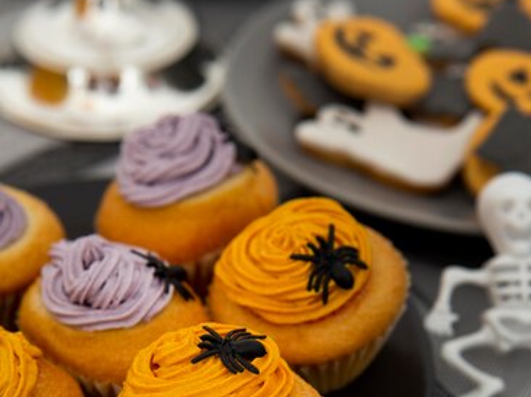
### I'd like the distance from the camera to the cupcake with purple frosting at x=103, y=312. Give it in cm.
It's roughly 55.2 centimeters from the lens.

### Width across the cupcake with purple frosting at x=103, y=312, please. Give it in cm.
Around 5.3 centimeters across.

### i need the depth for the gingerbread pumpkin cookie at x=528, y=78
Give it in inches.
It's roughly 28.7 inches from the lens.

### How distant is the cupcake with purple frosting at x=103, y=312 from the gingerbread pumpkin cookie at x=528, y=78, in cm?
Straight line: 26.3 centimeters.

